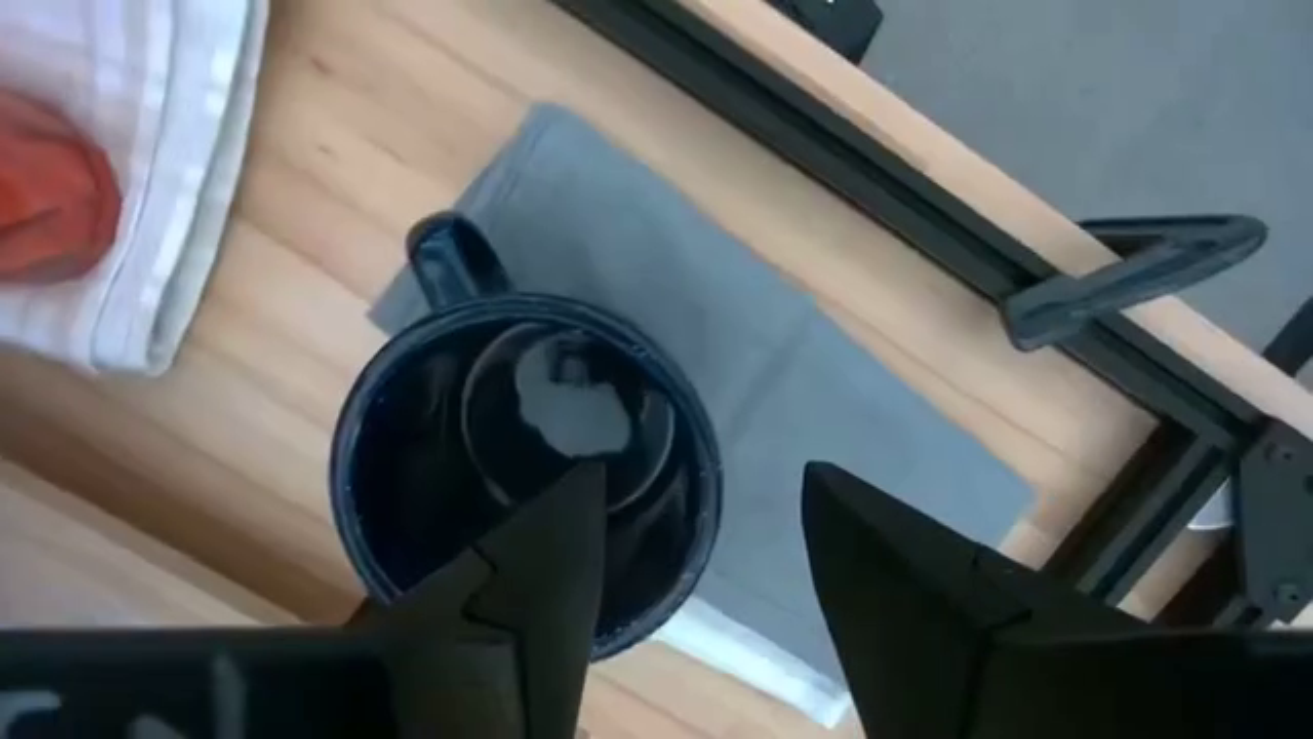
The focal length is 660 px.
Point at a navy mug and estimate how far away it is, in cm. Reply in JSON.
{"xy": [526, 471], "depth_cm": 23.0}
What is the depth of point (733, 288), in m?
0.247
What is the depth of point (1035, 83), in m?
1.075
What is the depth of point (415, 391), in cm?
18.4
